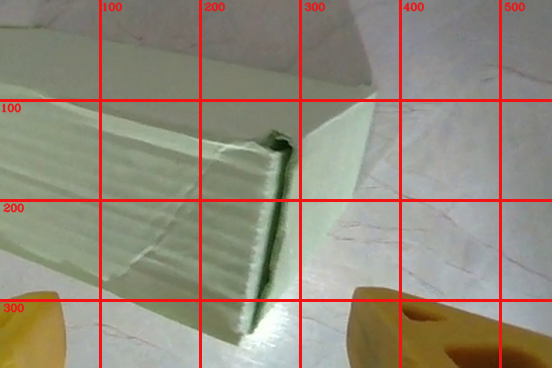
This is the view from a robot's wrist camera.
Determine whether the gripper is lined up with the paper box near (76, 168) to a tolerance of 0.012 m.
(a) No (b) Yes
(a)
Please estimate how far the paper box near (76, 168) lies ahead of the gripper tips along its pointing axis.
0.03 m
